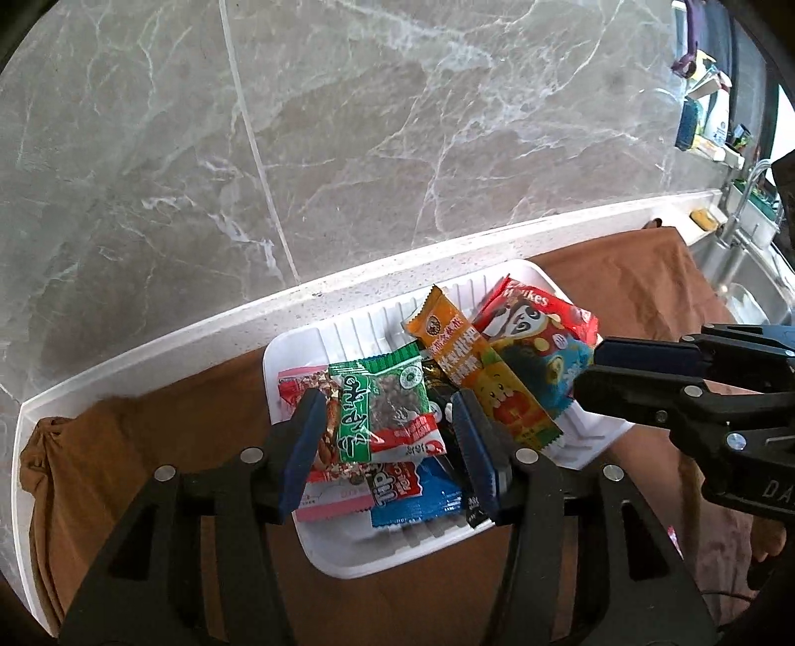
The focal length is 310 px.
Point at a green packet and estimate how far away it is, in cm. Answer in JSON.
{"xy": [387, 422], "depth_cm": 17.4}
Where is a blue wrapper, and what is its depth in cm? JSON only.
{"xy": [440, 499], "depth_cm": 16.3}
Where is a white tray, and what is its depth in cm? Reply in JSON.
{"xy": [343, 546], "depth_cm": 14.8}
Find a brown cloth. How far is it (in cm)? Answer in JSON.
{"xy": [194, 409], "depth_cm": 22.7}
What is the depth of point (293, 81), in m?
0.132
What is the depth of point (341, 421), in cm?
17.2
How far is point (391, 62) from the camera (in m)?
0.141
